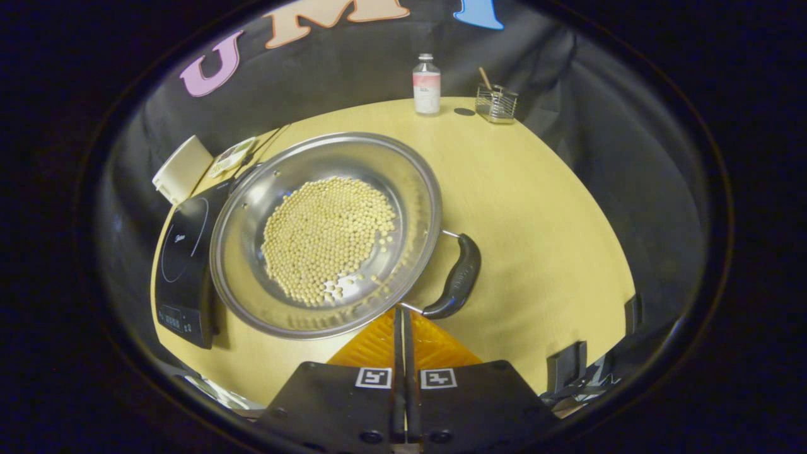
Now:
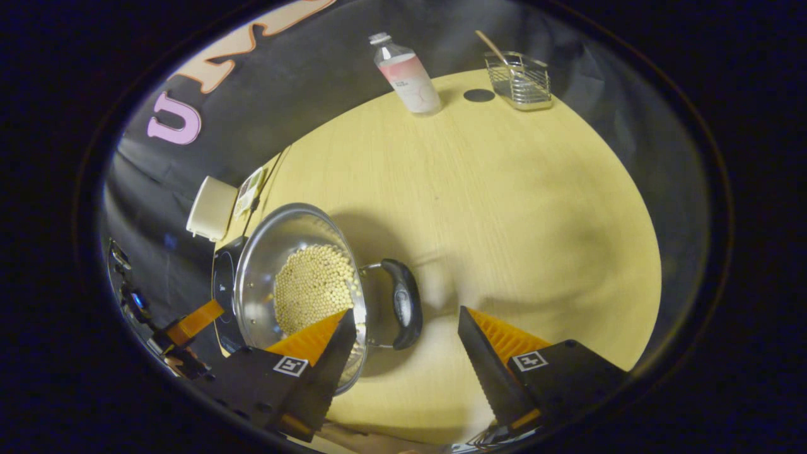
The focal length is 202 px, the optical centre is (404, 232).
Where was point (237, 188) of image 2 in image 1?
[214, 155]
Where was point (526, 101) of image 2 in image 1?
[498, 116]
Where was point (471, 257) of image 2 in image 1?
[474, 187]
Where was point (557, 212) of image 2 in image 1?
[520, 170]
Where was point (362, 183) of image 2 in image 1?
hidden
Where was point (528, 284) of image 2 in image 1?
[515, 202]
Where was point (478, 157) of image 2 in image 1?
[467, 141]
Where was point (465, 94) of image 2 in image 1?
[455, 110]
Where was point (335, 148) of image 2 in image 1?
[346, 127]
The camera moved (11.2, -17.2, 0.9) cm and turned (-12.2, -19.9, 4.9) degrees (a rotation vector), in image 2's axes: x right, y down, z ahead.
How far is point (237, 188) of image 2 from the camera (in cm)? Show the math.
Match in image 1: (214, 155)
Lens distortion: too large to triangulate
Depth by eye ≈ 59.2 cm
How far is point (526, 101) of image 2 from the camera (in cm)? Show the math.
Match in image 1: (498, 116)
Lens distortion: too large to triangulate
Depth by eye ≈ 18.8 cm
